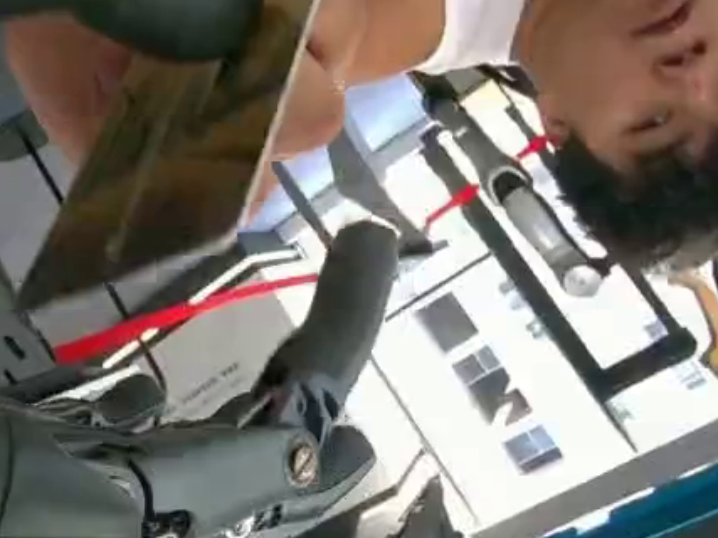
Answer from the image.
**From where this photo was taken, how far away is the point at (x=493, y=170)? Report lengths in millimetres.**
About 1890 millimetres

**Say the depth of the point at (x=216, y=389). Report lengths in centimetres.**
About 576.1 centimetres

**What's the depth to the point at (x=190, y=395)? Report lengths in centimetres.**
About 574.3 centimetres

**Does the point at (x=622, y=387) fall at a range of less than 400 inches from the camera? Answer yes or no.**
Yes

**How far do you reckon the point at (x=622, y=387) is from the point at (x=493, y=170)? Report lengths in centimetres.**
About 441.0 centimetres

